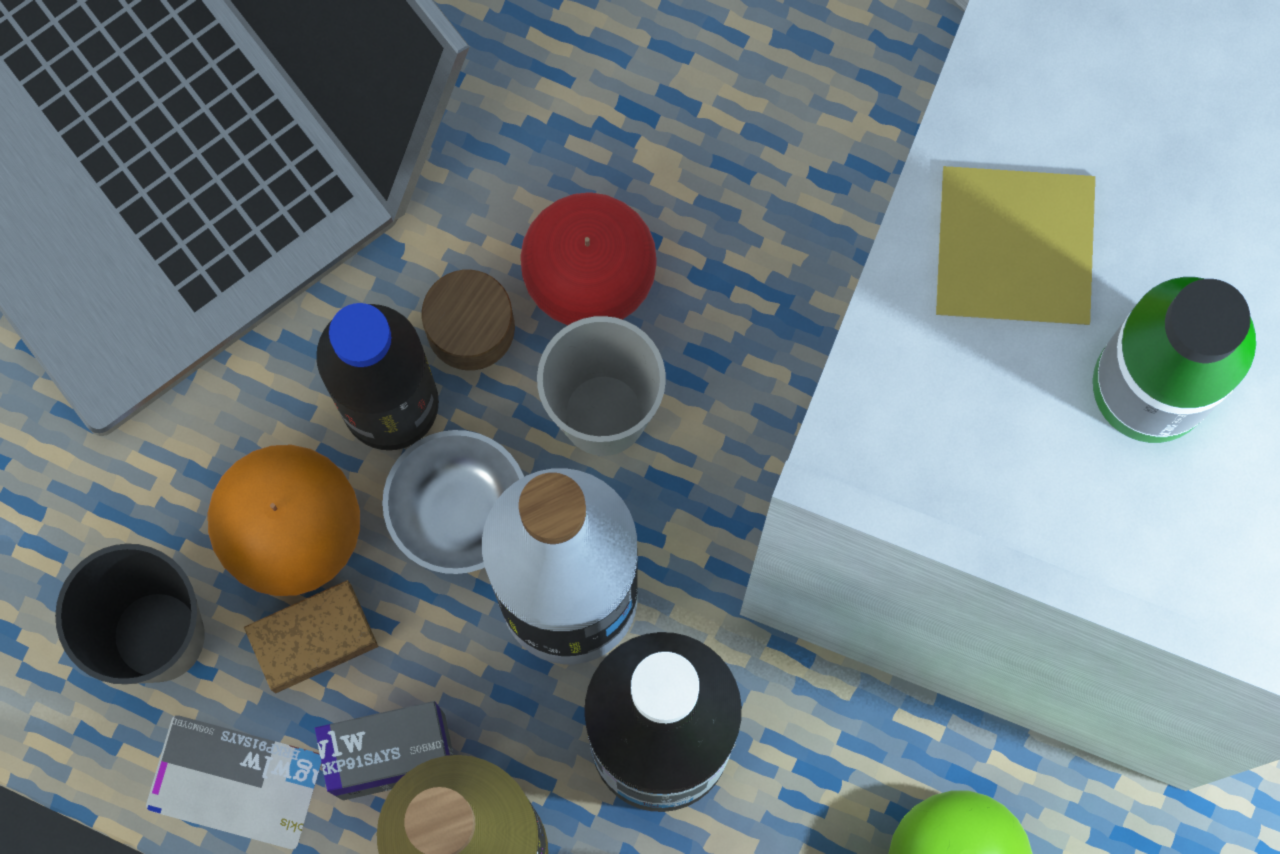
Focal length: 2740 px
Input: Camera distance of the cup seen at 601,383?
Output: approximately 5.1 ft
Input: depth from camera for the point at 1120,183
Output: approximately 3.8 ft
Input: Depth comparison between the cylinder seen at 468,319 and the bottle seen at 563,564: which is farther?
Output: the cylinder
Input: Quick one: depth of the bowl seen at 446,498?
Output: approximately 5.0 ft
